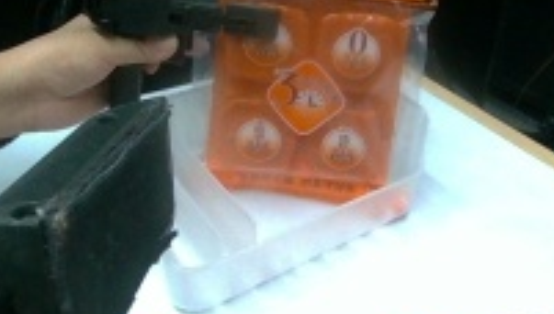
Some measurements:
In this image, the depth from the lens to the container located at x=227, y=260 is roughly 39.8 cm.
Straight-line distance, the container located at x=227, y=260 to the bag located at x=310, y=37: 17.5 cm.
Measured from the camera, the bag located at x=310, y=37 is 45.2 cm away.
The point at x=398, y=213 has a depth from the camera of 49.6 cm.
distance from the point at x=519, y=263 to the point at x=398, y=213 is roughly 10.3 cm
